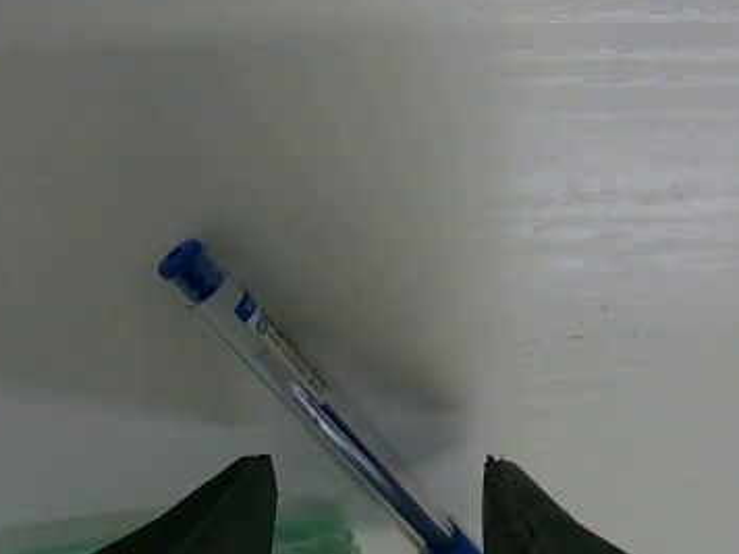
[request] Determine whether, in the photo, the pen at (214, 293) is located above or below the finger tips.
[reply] above
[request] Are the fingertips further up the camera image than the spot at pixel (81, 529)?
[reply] yes
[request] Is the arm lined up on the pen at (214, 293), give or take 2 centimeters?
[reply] no
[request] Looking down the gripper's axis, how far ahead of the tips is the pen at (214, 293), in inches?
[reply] around 0.7 inches
